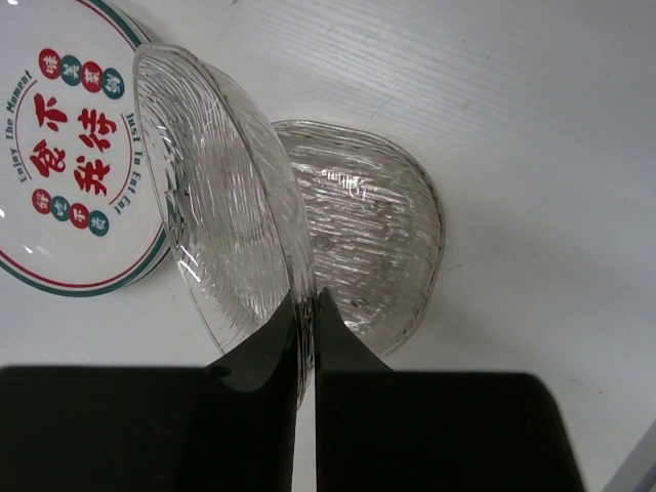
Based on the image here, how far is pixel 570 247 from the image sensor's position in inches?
8.81

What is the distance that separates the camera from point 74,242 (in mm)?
287

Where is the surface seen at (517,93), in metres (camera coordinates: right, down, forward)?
(0.101, -0.084, 0.212)

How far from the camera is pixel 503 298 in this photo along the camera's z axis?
0.24 metres

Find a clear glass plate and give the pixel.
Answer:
[369, 246]

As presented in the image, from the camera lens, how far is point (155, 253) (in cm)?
25.4

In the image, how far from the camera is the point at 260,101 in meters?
0.25

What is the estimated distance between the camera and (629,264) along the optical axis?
0.22m

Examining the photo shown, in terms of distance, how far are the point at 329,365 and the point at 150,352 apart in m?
0.29

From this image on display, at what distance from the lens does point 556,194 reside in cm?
21.9

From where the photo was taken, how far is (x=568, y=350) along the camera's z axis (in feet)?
0.78

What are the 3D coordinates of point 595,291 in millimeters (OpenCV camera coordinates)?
(152, 22, 226)

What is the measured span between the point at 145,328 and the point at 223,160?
199 millimetres

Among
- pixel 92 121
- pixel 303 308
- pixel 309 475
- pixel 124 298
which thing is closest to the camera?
pixel 309 475

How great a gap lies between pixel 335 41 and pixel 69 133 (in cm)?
18.9

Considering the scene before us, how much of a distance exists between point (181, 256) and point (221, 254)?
0.03 m

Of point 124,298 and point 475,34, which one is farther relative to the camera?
point 124,298

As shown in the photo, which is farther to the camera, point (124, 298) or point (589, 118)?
point (124, 298)
